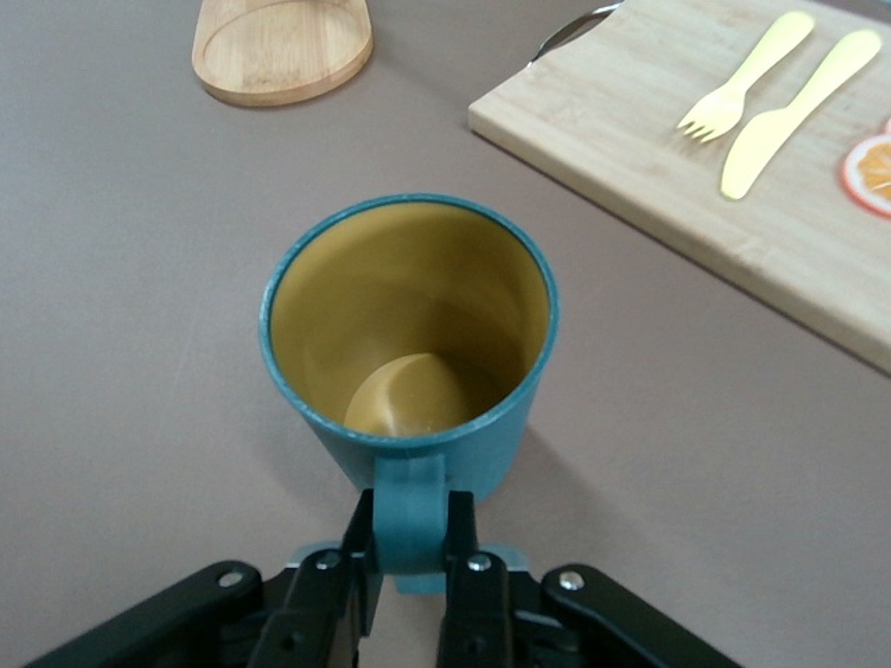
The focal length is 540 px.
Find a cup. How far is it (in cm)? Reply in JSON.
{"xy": [409, 313], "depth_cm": 18.7}
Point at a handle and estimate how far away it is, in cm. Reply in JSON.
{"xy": [794, 27], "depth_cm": 34.5}
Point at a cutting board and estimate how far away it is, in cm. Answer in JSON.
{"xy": [589, 114], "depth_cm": 32.3}
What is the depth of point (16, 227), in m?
0.333
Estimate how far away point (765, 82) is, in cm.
32.1
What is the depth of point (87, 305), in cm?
29.5
